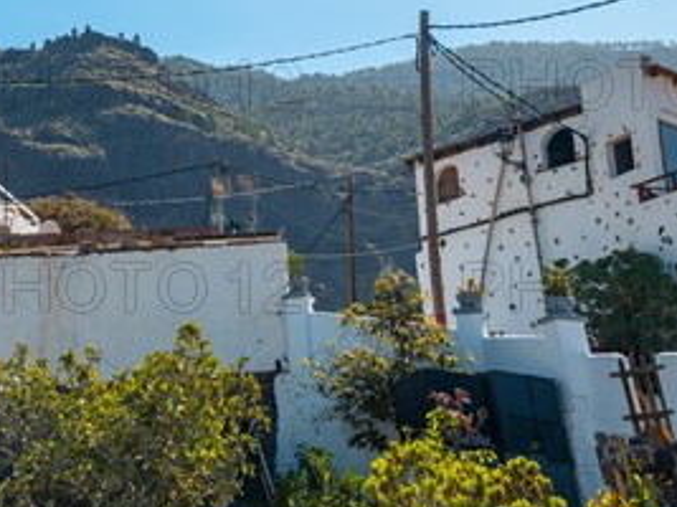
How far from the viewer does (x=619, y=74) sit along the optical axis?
79.9 ft

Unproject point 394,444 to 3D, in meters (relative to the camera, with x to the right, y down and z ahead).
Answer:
(0.43, 1.55, 8.08)

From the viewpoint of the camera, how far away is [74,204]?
3311cm

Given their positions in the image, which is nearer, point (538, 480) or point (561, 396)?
point (538, 480)

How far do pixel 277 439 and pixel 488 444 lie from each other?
12.3ft

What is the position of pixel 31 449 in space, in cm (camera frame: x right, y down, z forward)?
(-304, 195, 927)

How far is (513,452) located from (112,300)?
7946 millimetres

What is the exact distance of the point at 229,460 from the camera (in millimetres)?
10051

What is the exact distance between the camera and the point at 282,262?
18.7 m

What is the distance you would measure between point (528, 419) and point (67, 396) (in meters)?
8.16

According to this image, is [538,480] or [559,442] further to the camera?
[559,442]

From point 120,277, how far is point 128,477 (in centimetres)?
957

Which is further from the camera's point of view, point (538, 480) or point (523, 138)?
point (523, 138)

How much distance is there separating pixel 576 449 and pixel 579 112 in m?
12.2

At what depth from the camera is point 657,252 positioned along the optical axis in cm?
2176

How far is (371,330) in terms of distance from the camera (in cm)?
1616

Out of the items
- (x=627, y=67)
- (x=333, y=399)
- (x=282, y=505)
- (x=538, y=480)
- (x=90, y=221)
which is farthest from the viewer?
(x=90, y=221)

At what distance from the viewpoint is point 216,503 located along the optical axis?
10119mm

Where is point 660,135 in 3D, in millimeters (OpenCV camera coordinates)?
(7528, -2854, 23511)

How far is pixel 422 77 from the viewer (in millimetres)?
19895

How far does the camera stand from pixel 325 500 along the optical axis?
14.0 m

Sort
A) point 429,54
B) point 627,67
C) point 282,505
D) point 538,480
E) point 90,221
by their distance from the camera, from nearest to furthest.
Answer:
point 538,480
point 282,505
point 429,54
point 627,67
point 90,221

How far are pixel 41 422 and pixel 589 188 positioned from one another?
17.6 meters
